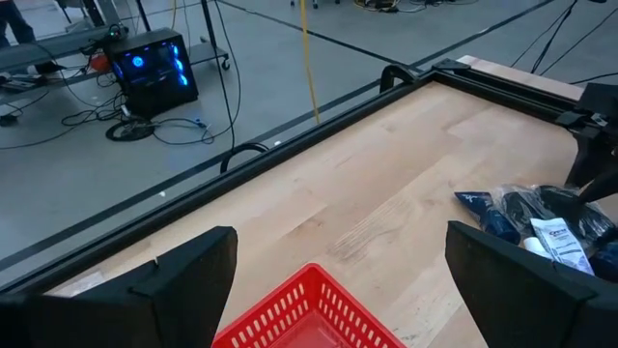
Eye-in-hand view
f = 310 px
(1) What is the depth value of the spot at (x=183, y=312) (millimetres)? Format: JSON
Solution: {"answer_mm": 70}
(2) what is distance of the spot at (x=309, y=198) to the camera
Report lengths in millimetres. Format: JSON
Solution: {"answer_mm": 428}
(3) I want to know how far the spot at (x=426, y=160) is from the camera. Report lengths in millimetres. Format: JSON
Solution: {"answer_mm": 478}
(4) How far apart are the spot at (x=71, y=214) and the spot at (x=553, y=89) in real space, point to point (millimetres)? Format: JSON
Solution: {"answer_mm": 1960}
